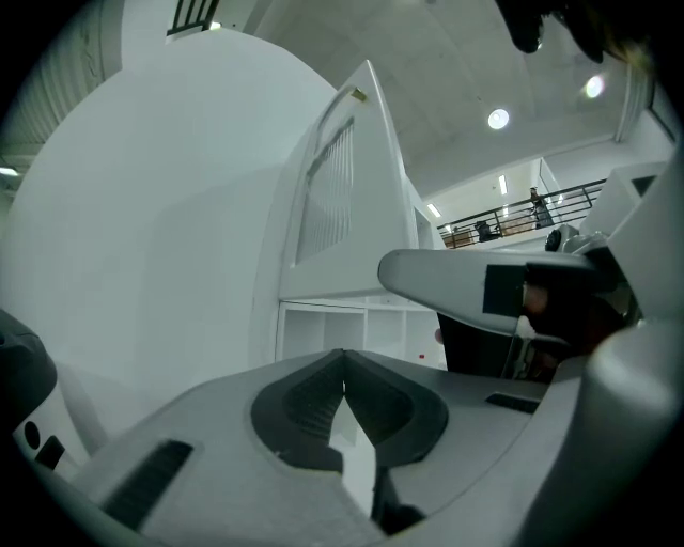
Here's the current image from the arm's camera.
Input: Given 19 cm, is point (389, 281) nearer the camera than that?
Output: yep
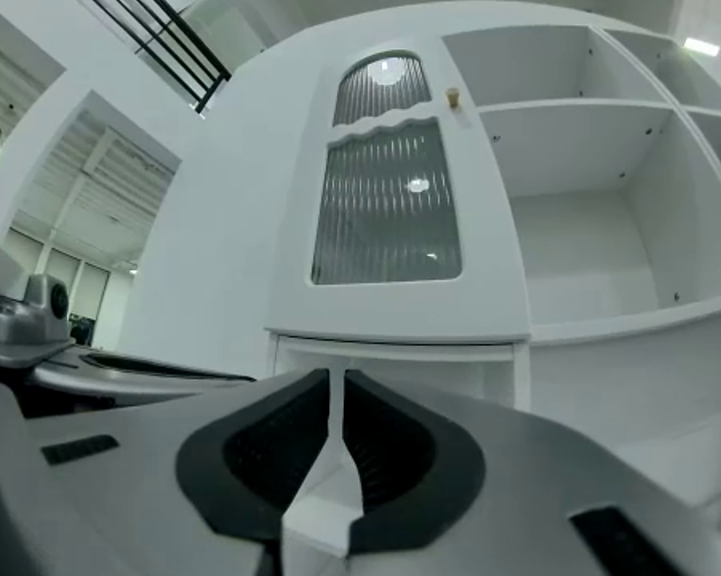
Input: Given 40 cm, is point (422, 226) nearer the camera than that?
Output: yep
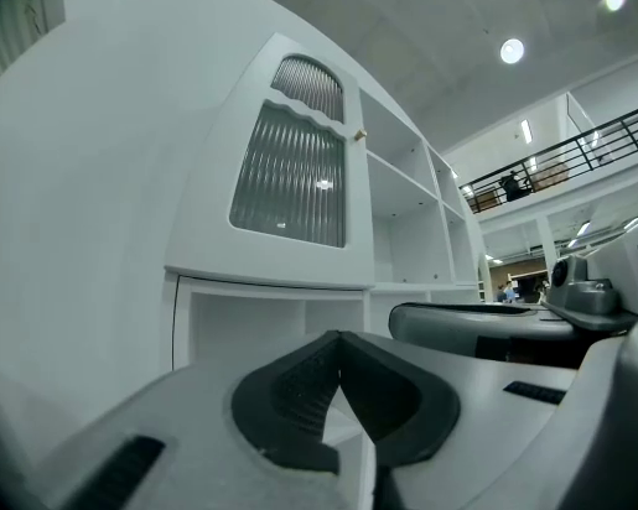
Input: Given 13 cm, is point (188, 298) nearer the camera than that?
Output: nope
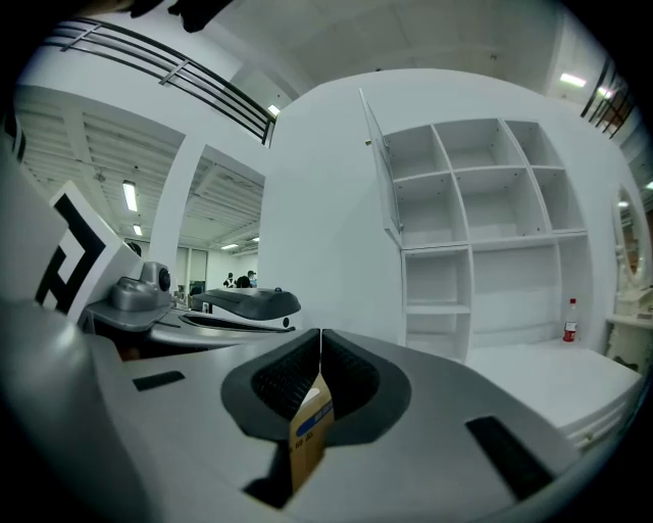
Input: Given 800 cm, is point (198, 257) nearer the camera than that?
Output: yep
